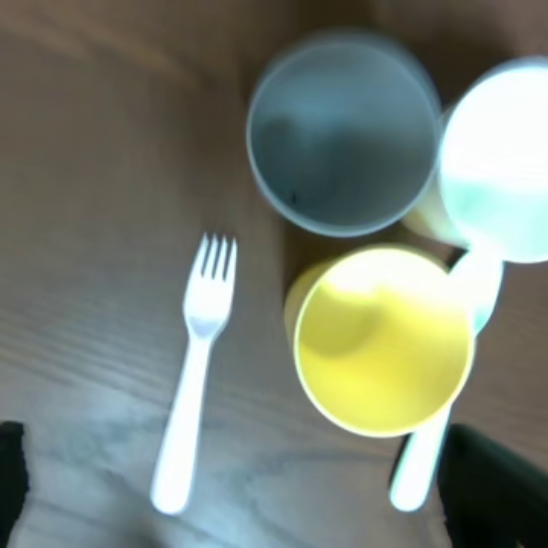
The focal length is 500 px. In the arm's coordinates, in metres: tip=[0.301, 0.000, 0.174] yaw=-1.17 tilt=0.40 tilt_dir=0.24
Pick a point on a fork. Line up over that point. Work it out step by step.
Fork: at (207, 305)
Spot straight below the gripper: (201, 315)
Offset right in the image: about 0.004 m
Offset up in the image: about 0.006 m
Image right, in the arm's axes = (cos(yaw), sin(yaw)) = (cos(-1.17), sin(-1.17)) = (0.390, -0.921)
Image up, in the arm's axes = (-sin(yaw), cos(yaw)) = (0.921, 0.390)
Move = offset right * image right + offset up * image up = 0.004 * (0.390, -0.921) + 0.006 * (0.921, 0.390) = (0.007, -0.001) m
Goal = tip + move = (0.301, 0.000) + (0.007, -0.001) = (0.308, -0.001) m
Distance to move = sqrt(0.007^2 + (-0.001)^2) = 0.007 m
Lined up to begin with (within 0.02 m)? 0.007 < 0.02, so yes
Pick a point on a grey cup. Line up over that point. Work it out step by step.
Grey cup: at (341, 124)
Spot straight below the gripper: (201, 315)
Offset right in the image: about 0.071 m
Offset up in the image: about 0.103 m
Image right, in the arm's axes = (cos(yaw), sin(yaw)) = (cos(-1.17), sin(-1.17)) = (0.390, -0.921)
Image up, in the arm's axes = (-sin(yaw), cos(yaw)) = (0.921, 0.390)
Move = offset right * image right + offset up * image up = 0.071 * (0.390, -0.921) + 0.103 * (0.921, 0.390) = (0.123, -0.025) m
Goal = tip + move = (0.301, 0.000) + (0.123, -0.025) = (0.424, -0.025) m
Distance to move = sqrt(0.123^2 + (-0.025)^2) = 0.126 m
Lined up to begin with (within 0.02 m)? 0.126 >= 0.02, so no
